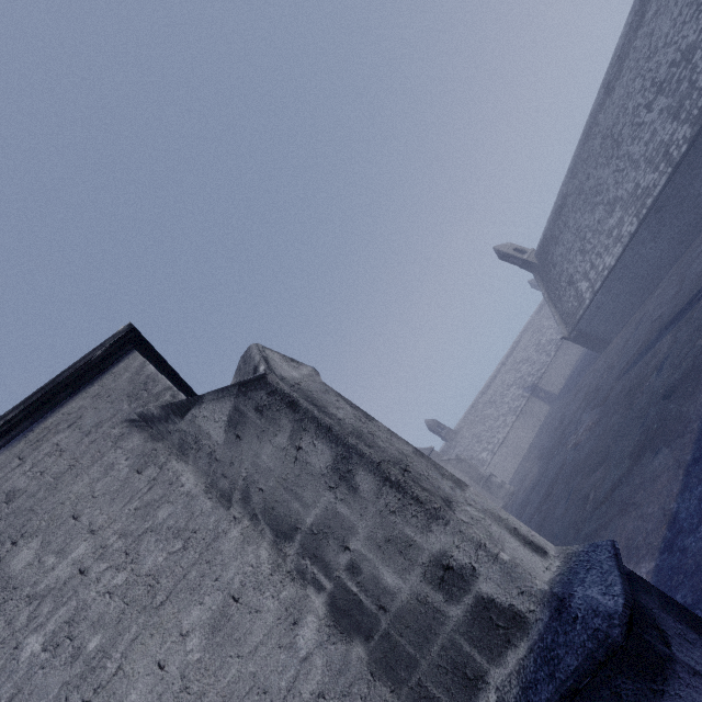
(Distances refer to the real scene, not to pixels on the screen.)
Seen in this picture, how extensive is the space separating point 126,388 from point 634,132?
2940cm

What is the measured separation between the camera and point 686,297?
1496 cm

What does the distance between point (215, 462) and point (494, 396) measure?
54.0 m

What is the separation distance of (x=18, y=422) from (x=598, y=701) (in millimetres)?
5534

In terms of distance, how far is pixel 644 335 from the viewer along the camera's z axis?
60.3 feet

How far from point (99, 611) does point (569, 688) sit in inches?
135

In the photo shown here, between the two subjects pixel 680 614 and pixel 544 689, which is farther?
pixel 680 614

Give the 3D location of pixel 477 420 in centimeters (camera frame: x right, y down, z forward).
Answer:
(1813, 997, 5022)

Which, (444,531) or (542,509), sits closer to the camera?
(444,531)

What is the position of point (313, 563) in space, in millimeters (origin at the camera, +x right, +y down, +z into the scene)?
(-302, 1694, 2801)

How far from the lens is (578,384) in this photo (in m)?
32.3

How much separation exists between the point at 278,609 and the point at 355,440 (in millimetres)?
1561

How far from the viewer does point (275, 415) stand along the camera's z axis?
115 inches

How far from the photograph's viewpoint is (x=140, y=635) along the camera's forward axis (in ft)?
9.18

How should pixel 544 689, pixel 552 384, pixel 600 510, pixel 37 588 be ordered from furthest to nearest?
pixel 552 384 → pixel 600 510 → pixel 37 588 → pixel 544 689

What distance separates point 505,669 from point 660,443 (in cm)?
1017

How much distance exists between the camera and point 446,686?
227 cm

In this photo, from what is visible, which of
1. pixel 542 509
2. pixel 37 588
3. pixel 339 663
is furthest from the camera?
pixel 542 509

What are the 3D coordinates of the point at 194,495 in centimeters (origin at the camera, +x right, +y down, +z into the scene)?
(-151, 139, 339)

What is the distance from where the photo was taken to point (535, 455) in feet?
104

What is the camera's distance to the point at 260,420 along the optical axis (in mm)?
3008

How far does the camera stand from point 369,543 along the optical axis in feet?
8.24

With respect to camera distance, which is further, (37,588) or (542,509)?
(542,509)
